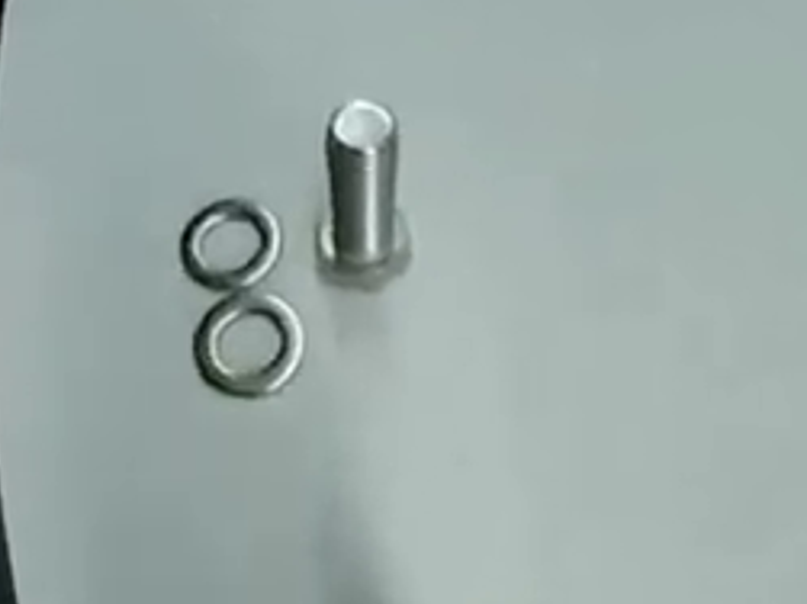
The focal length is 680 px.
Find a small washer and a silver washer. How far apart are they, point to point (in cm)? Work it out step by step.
Small washer: at (239, 210), depth ≈ 23.8 cm
Silver washer: at (245, 306), depth ≈ 22.5 cm
Difference across the image ≈ 3.7 cm
Depth difference = 23.8 − 22.5 = 1.3 cm
Straight-line distance = √(difference across the image² + depth difference²) = √(3.7² + 1.3²) = 3.9 cm
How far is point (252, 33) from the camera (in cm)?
27.4
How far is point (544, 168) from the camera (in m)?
0.244
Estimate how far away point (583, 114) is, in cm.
25.4
